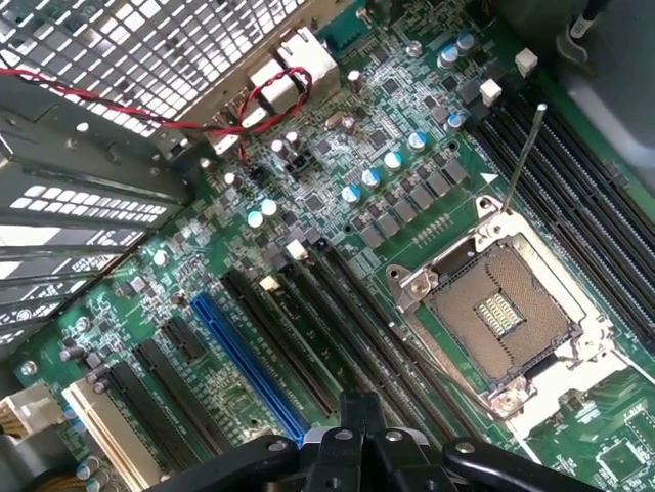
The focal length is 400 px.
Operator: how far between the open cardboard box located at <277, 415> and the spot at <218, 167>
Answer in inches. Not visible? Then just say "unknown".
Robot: unknown
